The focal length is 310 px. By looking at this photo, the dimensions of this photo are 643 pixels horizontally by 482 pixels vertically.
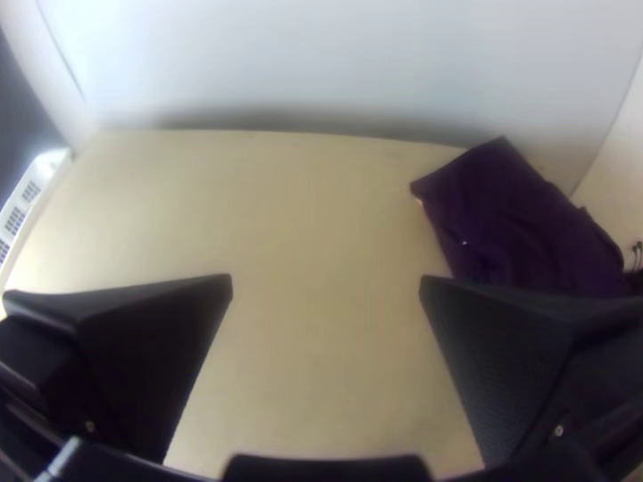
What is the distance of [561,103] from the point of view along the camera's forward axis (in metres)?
0.50

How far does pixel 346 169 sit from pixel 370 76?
0.27 meters

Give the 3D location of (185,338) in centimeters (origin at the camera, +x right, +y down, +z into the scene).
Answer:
(-3.8, 2.9, 7.8)

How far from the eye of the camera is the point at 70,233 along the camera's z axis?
20.74 inches

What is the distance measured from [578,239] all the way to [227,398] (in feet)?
1.56

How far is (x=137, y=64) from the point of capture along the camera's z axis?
0.71m

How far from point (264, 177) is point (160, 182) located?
23.3 cm

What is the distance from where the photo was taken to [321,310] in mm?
394

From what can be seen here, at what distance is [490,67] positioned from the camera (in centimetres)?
49.9

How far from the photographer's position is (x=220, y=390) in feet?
1.15

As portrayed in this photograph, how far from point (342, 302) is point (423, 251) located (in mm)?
134

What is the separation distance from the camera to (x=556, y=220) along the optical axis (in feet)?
0.97

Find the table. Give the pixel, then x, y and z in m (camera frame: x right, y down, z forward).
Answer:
(319, 224), at (-0.003, -0.025, 0.462)

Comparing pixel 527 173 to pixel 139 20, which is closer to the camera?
pixel 527 173

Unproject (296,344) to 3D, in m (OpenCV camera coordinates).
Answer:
(-0.031, 0.132, 0.375)

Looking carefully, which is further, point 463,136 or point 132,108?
point 132,108

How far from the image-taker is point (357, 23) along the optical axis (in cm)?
50.3

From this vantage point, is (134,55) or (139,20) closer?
(139,20)
